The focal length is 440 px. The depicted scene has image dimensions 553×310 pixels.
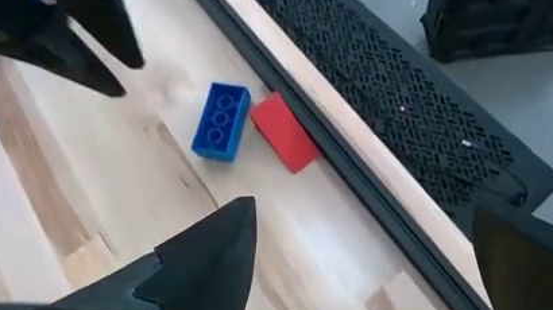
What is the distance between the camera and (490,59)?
128.0 cm

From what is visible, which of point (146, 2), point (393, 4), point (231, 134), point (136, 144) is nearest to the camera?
point (231, 134)

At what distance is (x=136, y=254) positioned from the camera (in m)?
0.367

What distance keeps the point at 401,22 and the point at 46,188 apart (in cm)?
124.2

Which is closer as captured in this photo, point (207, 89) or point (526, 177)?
point (207, 89)

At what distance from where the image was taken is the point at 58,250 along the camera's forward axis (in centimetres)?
37.9

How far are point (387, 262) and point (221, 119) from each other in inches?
7.10

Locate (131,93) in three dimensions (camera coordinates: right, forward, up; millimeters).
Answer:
(-134, 421, 58)

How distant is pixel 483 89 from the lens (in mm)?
1257

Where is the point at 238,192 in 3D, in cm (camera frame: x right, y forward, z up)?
(-3.1, 37.1, -3.1)

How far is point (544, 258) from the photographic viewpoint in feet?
0.234

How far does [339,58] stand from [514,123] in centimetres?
77.8

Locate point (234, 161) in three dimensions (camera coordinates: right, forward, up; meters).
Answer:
(-0.035, 0.381, -0.005)

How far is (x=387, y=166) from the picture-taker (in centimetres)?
35.0

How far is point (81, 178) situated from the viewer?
39.9 cm

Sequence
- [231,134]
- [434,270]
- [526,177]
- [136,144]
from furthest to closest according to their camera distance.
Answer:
[526,177] > [136,144] > [231,134] > [434,270]

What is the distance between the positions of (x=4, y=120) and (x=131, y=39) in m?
0.237

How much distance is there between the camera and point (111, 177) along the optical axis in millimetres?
395

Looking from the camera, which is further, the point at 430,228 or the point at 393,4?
the point at 393,4

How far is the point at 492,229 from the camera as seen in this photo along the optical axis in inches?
3.52

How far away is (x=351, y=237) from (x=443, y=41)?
3.324 feet

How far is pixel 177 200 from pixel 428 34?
3.666 feet

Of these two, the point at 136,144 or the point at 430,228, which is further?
the point at 136,144
